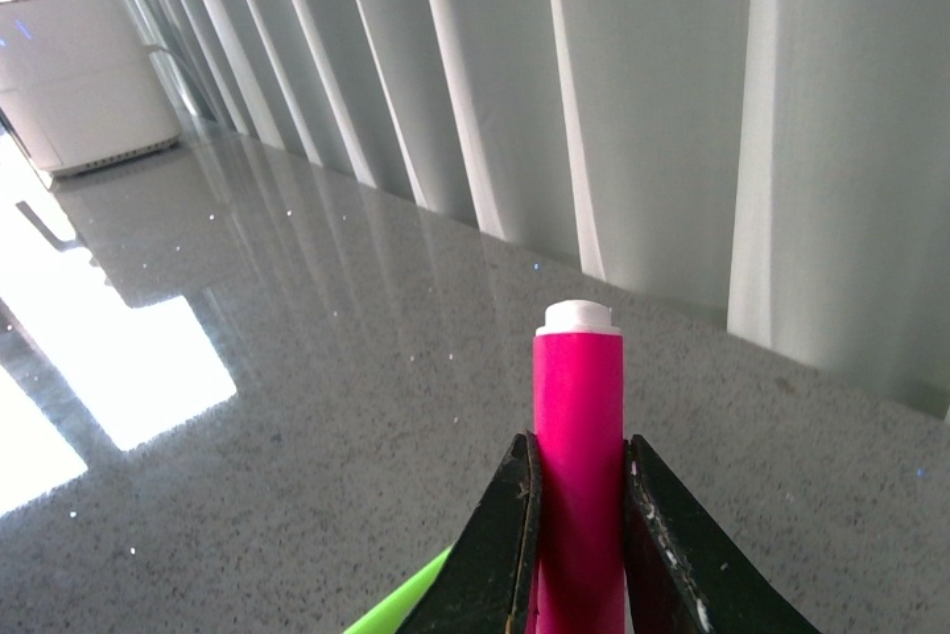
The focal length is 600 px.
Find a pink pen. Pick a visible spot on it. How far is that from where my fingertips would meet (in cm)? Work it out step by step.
Where the fingertips would meet: at (567, 455), depth ≈ 10.0 cm
Pink pen: at (578, 342), depth ≈ 9.3 cm
Ahead = object depth - fingertip depth = 9.3 - 10.0 = -0.7 cm
Right of the fingertips ≈ 0.1 cm
Down from the fingertips ≈ -1.9 cm
Total distance = sqrt(ahead^2 + right^2 + down^2) = sqrt((-0.7)^2 + 0.1^2 + (-1.9)^2) = 2.0 cm
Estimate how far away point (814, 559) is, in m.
0.266
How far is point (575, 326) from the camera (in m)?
0.094
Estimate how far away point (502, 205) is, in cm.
58.5
